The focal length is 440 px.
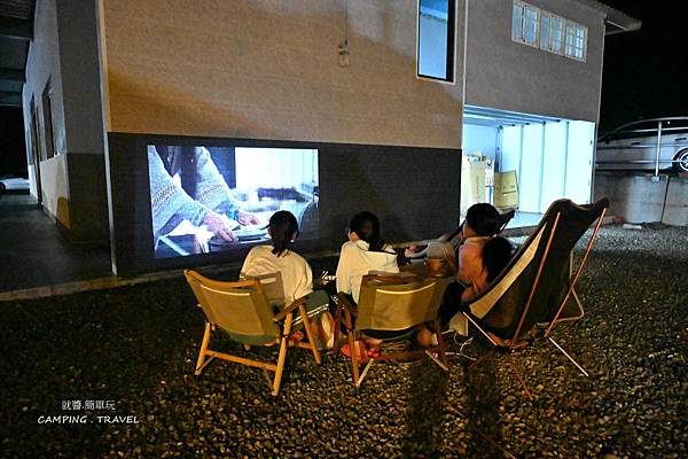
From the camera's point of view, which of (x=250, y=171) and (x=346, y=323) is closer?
(x=346, y=323)

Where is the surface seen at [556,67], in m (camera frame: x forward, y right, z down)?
(10.16, 4.87, -3.71)

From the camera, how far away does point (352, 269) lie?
9.87ft

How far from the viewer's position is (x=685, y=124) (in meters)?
11.8

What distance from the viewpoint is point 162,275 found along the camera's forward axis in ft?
17.9

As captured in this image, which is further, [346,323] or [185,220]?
[185,220]

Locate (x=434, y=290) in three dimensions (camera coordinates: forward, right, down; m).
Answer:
(2.76, 0.56, 0.38)

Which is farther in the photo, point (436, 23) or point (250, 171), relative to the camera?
point (436, 23)

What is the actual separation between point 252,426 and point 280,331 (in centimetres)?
60

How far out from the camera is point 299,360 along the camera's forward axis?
3.15 m

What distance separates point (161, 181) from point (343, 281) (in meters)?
3.36

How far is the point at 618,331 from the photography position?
3.71 metres

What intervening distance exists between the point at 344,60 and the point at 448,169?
295 cm

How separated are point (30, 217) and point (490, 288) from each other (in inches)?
482

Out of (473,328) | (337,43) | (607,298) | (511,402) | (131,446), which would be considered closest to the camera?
(131,446)

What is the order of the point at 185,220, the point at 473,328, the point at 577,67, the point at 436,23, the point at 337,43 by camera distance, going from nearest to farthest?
the point at 473,328 < the point at 185,220 < the point at 337,43 < the point at 436,23 < the point at 577,67

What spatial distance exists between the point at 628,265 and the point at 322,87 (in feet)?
16.6

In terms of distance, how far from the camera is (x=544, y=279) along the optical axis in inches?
109

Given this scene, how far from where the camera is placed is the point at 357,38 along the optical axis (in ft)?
22.7

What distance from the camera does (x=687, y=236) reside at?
29.3 ft

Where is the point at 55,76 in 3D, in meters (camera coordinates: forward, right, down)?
(7.34, -4.77, -2.53)

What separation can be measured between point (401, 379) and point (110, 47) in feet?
15.4

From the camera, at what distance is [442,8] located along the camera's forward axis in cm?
834
